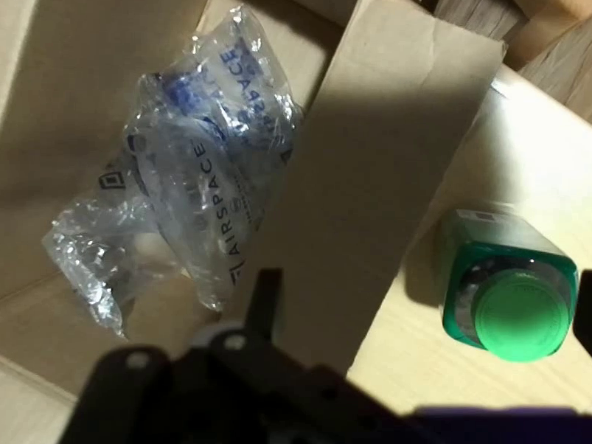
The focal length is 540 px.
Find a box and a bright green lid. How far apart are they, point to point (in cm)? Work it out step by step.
Box: pixel (13, 43), depth ≈ 30.5 cm
Bright green lid: pixel (520, 309), depth ≈ 33.9 cm
Offset in the image plane ≈ 33.6 cm
Depth offset = 33.9 − 30.5 = 3.4 cm
Straight-line distance = √(offset in the image plane² + depth offset²) = √(33.6² + 3.4²) = 33.8 cm
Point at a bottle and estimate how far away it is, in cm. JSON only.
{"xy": [508, 276], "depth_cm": 34.2}
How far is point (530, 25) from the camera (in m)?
0.454
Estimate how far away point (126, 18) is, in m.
0.394
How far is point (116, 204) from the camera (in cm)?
43.3
